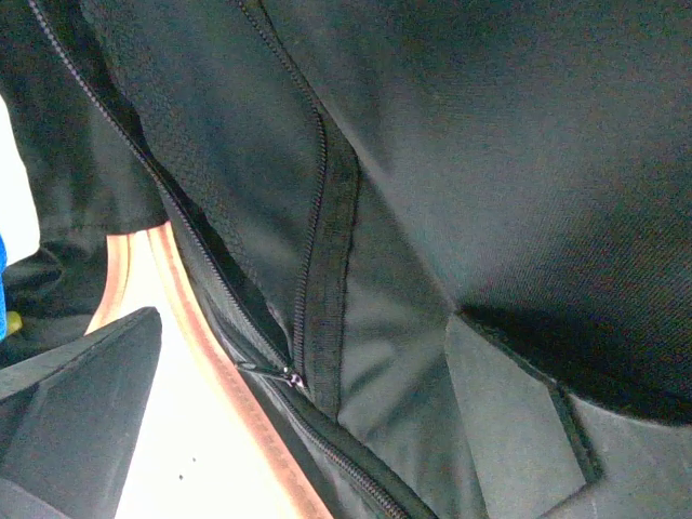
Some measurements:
Depth-wise, how much farther is the spot at <16, 254> than the spot at <150, 367>?
Options: 12 cm | 19 cm | 7 cm | 4 cm
12 cm
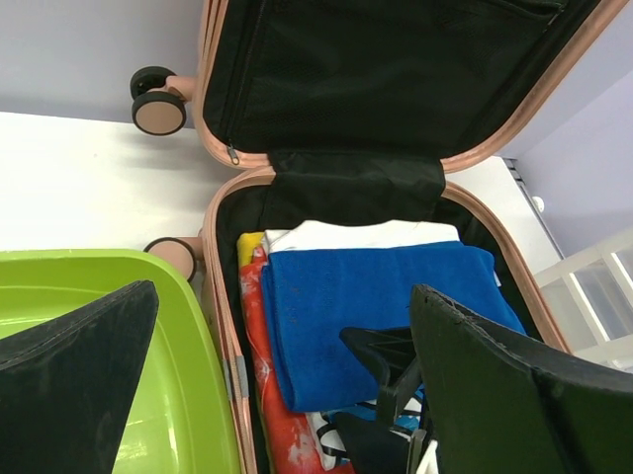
Depth-wise, how much farther is the spot at <416, 313> than the spot at <440, 387>, in cm?
2 cm
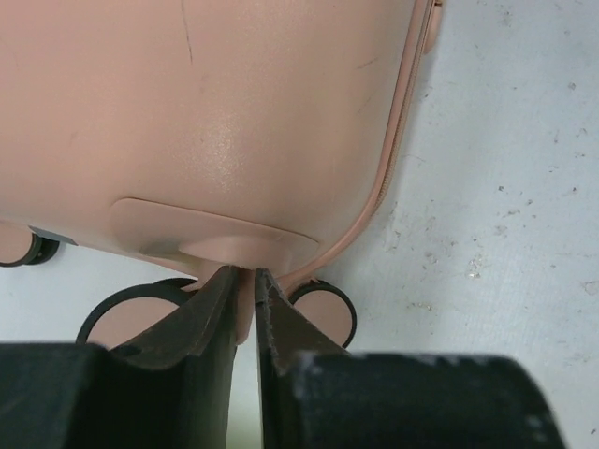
Depth-wise, how much farther is the spot at <1, 285> than the spot at <400, 170>?
Options: 3 cm | 5 cm | 7 cm | 4 cm
5 cm
